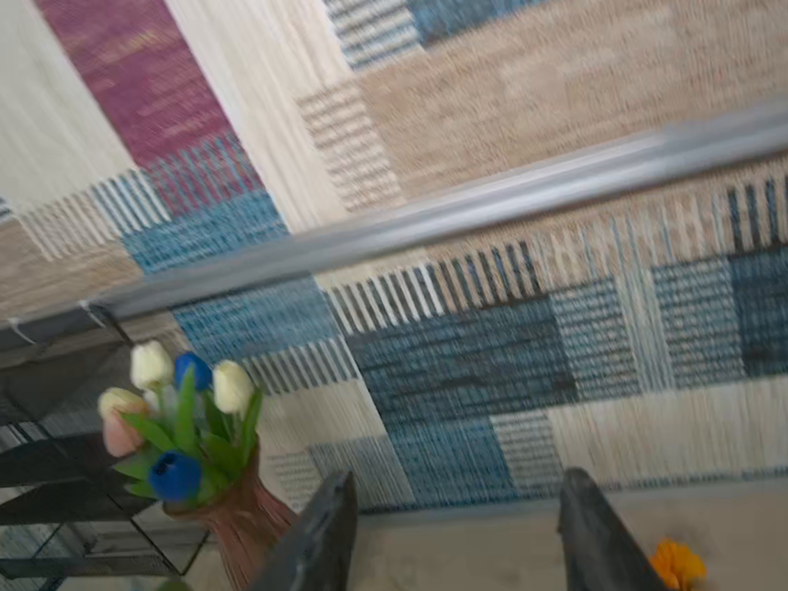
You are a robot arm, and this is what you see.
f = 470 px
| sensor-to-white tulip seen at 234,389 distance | 43.6cm. |
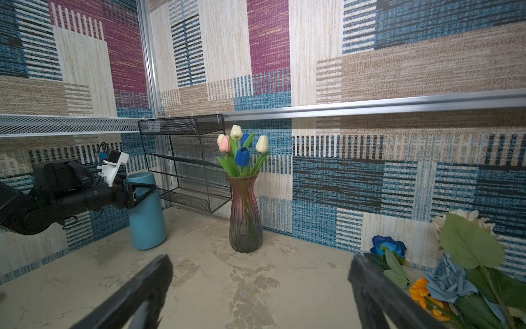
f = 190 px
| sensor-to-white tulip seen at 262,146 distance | 49.1cm. |
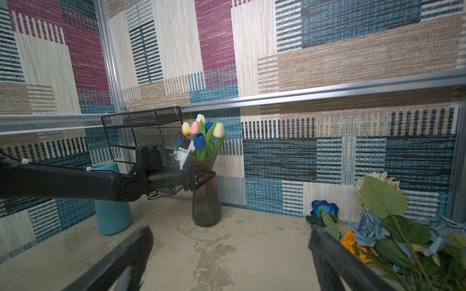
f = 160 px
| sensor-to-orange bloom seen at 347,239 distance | 39.6cm. |
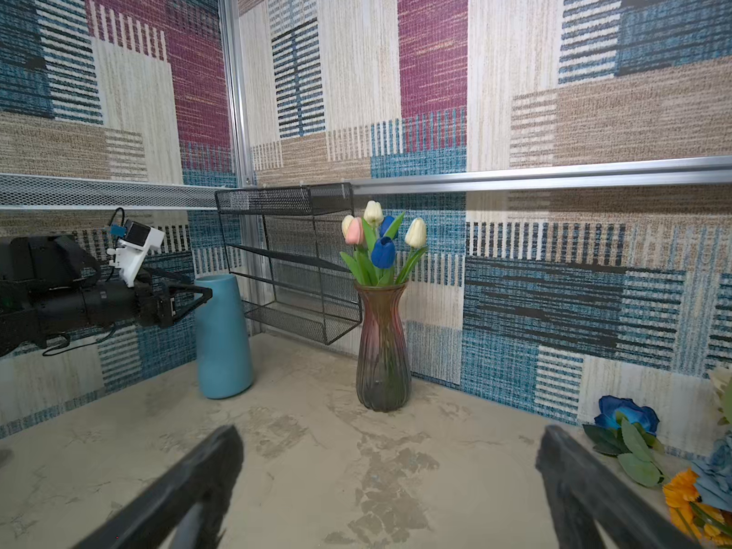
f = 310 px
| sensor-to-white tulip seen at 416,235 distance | 49.5cm. |
